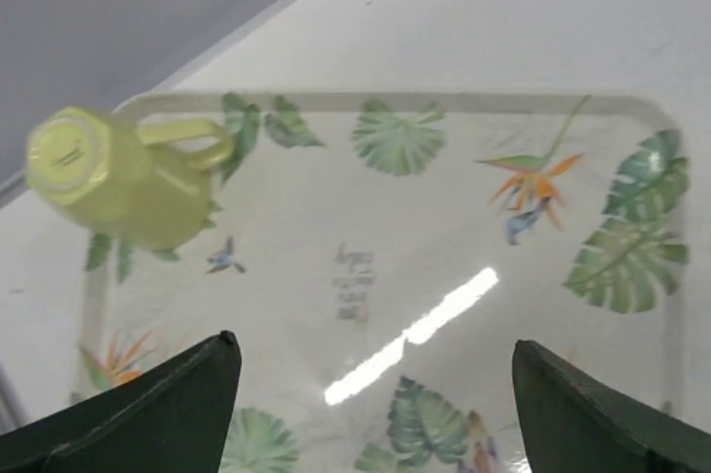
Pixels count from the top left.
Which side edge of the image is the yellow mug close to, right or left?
Left.
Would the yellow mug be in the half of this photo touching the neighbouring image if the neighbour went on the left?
Yes.
